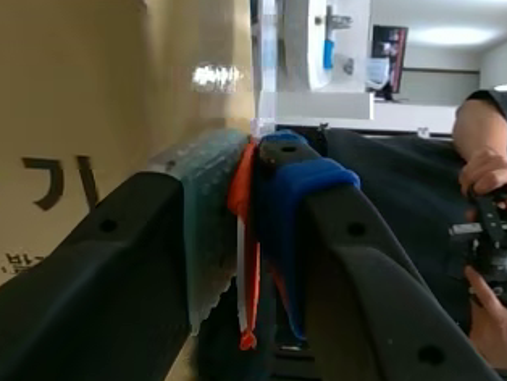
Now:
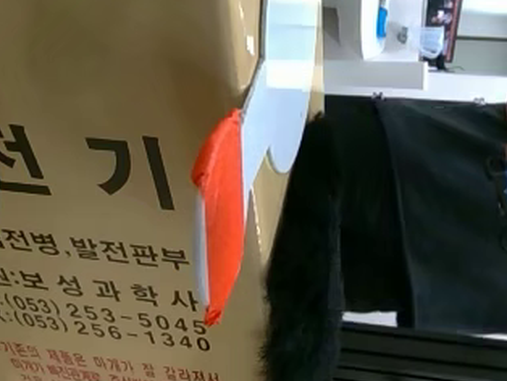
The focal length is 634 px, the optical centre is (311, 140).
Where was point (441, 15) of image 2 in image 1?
[387, 47]
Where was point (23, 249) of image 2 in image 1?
out of view
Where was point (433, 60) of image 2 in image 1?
[380, 91]
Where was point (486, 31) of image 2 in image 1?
[431, 63]
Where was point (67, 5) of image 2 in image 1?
[4, 36]
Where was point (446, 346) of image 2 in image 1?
hidden
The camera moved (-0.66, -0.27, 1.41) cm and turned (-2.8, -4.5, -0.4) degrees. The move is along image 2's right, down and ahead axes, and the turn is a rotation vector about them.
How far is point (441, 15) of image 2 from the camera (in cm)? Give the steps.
Match in image 1: (387, 47)
Lens distortion: small
Corrected for the turn = (387, 47) rotated by (2.8, 4.5, 0.4) degrees = (440, 14)
Shift in x = 440 - 441 = -1 px, too small to triangulate
Estimated depth ≈ 266.4 cm
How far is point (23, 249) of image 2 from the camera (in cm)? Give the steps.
Match in image 1: out of view, so can't triangulate
Estimated depth ≈ 15.0 cm
